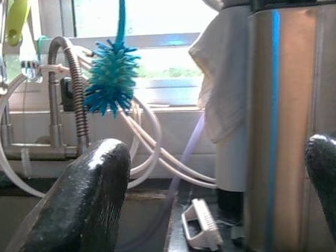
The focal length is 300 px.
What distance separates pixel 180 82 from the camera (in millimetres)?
574

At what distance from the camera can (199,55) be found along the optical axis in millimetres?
392

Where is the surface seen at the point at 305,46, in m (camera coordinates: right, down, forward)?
(0.114, -0.066, 0.249)

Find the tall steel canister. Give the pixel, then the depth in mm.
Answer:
(303, 117), 253 mm

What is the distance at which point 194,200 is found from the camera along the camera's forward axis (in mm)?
369

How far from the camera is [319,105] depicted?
0.819 ft

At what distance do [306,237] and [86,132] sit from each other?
0.250 m

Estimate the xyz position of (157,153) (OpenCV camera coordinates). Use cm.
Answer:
(-1.3, 3.2, 35.3)

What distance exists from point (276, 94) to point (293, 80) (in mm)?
17

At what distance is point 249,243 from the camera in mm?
284

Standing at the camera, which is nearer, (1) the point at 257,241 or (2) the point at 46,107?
(1) the point at 257,241

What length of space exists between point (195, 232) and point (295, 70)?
0.655 feet

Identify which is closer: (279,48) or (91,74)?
(279,48)

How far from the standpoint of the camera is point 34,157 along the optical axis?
0.484m

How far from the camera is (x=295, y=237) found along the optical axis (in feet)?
0.865

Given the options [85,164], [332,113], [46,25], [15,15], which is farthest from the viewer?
[46,25]

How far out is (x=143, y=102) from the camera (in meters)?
0.367

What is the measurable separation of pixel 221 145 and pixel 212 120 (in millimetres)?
35
